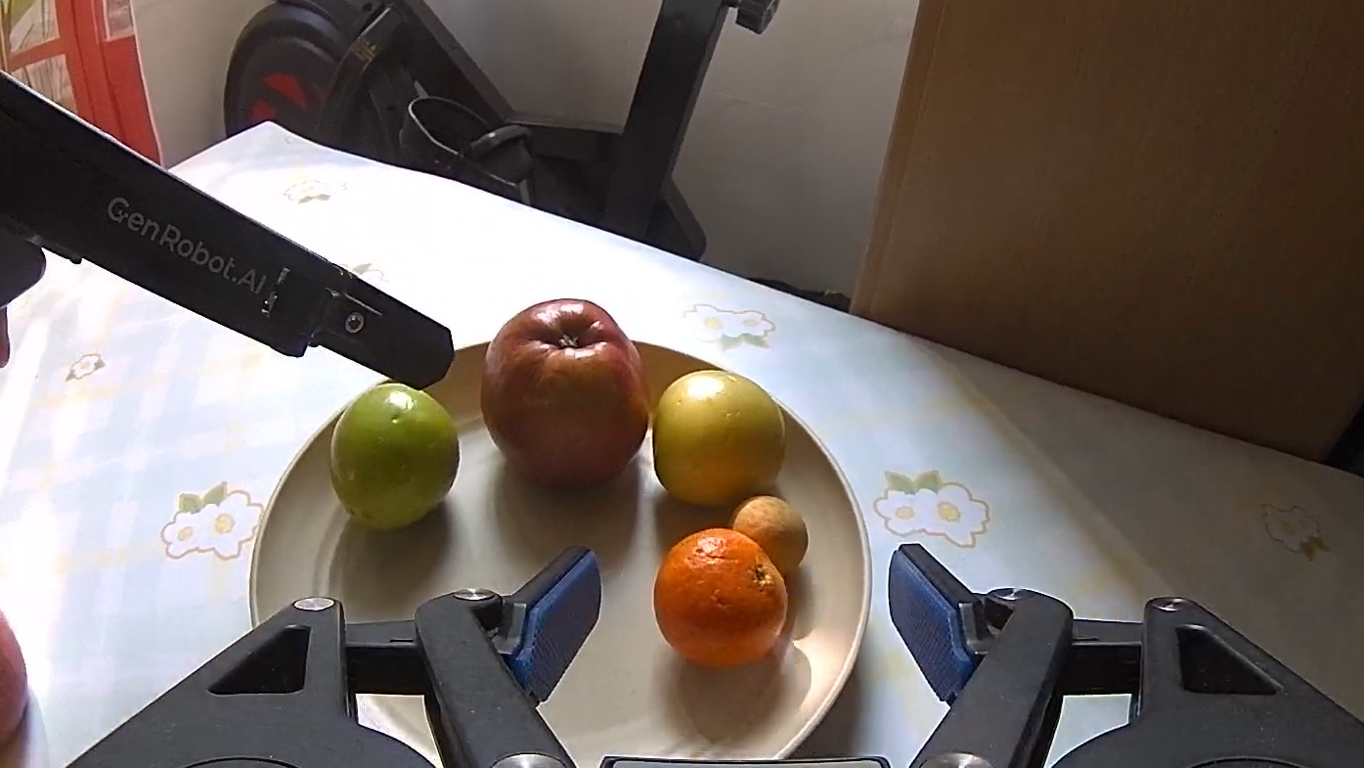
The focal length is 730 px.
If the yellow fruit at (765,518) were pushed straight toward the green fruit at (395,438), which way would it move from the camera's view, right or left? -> Left.
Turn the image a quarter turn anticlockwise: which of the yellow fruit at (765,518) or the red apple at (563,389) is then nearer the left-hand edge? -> The red apple.
